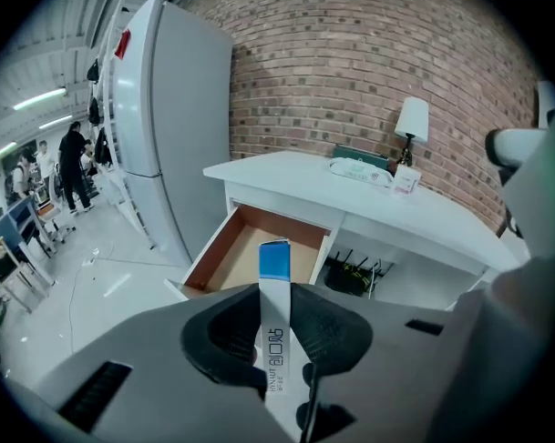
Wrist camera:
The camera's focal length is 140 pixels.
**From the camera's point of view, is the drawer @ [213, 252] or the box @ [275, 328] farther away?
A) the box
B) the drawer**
B

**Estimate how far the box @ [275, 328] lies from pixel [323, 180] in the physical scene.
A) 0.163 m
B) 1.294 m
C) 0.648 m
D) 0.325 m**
D

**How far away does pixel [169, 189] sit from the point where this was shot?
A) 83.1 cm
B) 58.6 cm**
B

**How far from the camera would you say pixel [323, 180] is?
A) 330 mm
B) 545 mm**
A

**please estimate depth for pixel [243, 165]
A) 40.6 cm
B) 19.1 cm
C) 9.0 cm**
A

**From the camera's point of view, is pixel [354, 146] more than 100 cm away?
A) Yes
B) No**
B

